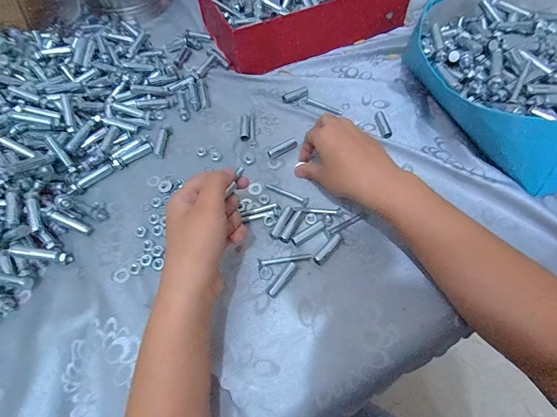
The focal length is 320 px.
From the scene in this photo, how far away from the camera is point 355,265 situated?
0.326 m

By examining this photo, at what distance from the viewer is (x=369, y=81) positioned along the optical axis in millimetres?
464

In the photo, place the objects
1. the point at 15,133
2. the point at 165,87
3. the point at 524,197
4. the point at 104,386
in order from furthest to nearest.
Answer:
1. the point at 165,87
2. the point at 15,133
3. the point at 524,197
4. the point at 104,386

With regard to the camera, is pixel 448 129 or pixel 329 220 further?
pixel 448 129

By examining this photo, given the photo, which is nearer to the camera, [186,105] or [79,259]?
[79,259]

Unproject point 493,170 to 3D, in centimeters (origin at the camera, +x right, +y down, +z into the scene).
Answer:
(24.6, -4.4, 36.1)

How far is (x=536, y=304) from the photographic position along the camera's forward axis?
0.255 m

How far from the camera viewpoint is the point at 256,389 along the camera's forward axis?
0.889ft

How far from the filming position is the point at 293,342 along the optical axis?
0.289m

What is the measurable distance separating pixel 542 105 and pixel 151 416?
17.35 inches

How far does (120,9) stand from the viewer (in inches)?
21.81

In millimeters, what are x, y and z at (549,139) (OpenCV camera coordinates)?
(280, -71, 327)

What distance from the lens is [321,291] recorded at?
1.024 ft

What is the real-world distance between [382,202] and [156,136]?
300 millimetres

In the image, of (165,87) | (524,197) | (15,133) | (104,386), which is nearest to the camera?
(104,386)

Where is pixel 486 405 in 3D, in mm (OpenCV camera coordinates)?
(572, 544, 871)

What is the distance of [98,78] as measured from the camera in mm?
456

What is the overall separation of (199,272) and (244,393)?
12.2 cm

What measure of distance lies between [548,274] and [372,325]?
0.508 ft

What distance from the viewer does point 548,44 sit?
0.366m

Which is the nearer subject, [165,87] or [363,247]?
[363,247]

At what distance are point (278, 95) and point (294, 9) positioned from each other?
0.139m

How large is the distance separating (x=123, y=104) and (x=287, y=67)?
0.801 feet
